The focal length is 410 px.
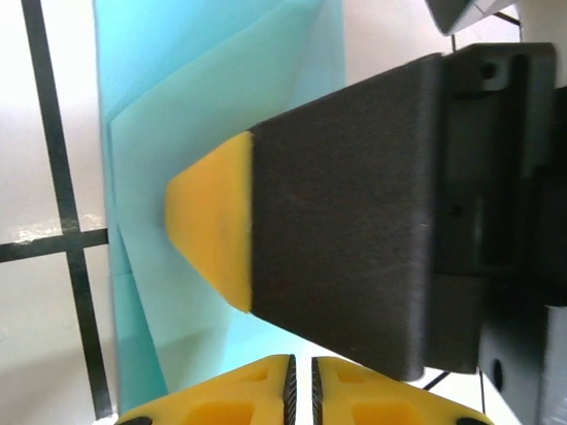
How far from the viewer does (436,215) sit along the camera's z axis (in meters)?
0.075

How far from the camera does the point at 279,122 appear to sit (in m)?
0.075

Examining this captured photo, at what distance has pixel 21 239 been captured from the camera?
93 millimetres

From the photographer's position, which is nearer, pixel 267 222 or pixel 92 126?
pixel 267 222

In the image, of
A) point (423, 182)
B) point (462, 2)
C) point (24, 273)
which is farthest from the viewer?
point (462, 2)

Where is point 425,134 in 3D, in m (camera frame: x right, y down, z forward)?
(0.022, -0.012, 0.063)

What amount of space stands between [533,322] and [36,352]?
10.4 centimetres

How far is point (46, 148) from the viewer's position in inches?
3.82

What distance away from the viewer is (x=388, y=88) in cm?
6.5

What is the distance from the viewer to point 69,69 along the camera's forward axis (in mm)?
101

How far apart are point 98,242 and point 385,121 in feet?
0.252

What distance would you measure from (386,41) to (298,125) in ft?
0.433

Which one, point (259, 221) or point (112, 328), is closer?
point (259, 221)

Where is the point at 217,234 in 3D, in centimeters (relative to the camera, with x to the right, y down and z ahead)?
(-1.4, 0.5, 8.4)

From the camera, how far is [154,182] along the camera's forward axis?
0.371 feet

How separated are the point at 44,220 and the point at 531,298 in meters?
0.103

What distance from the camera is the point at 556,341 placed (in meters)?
0.062

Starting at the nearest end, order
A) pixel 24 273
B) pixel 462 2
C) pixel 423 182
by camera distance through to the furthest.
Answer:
pixel 423 182, pixel 24 273, pixel 462 2

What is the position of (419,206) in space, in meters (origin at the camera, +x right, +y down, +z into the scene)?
(0.021, -0.001, 0.063)

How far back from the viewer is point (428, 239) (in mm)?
65

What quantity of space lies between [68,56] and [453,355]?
0.109 m

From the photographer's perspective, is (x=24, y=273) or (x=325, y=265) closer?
(x=325, y=265)

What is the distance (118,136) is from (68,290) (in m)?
0.040
